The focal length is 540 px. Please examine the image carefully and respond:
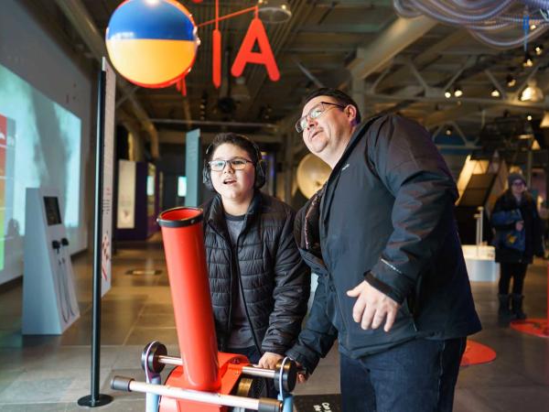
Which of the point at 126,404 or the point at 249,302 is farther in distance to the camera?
the point at 126,404

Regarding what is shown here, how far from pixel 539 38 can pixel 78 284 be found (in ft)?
29.1

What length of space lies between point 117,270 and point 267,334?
8.11m

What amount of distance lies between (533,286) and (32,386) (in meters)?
7.20

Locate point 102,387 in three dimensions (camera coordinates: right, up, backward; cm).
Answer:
(-111, -117, -349)

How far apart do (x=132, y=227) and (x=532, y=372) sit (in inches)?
539

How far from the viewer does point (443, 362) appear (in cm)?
136

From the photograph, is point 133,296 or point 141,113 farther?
point 141,113

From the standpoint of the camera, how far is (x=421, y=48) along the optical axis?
11165 mm

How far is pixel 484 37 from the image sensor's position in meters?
6.71

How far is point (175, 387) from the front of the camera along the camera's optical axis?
1.20 m

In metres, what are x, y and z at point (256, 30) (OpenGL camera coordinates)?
(-0.14, 1.39, -4.29)

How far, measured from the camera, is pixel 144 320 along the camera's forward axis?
5.50 metres

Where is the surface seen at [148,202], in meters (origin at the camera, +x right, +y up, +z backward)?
(-4.00, 0.10, -17.21)

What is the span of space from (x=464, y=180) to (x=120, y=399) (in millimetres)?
12391

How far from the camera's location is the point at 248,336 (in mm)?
1907

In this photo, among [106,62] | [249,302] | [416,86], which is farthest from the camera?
[416,86]

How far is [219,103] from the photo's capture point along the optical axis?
1232cm

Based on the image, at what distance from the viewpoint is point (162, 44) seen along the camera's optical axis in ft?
8.16

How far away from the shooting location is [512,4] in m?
5.23

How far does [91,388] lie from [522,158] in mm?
23307

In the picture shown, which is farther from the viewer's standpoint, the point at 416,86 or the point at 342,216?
the point at 416,86

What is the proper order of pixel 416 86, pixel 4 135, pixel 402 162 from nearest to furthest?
pixel 402 162, pixel 4 135, pixel 416 86
